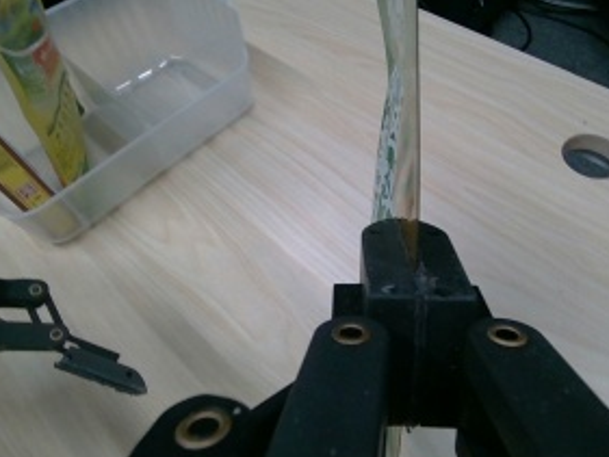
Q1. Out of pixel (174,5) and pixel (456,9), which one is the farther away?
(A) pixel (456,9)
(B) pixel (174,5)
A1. A

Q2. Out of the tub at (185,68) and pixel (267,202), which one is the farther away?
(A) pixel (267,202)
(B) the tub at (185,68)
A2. B

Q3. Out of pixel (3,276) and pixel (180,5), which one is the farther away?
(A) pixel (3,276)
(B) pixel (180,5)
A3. B

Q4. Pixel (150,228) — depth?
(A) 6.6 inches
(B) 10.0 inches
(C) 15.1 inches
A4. C

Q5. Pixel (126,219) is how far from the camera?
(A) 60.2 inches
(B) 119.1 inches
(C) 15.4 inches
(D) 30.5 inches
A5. C

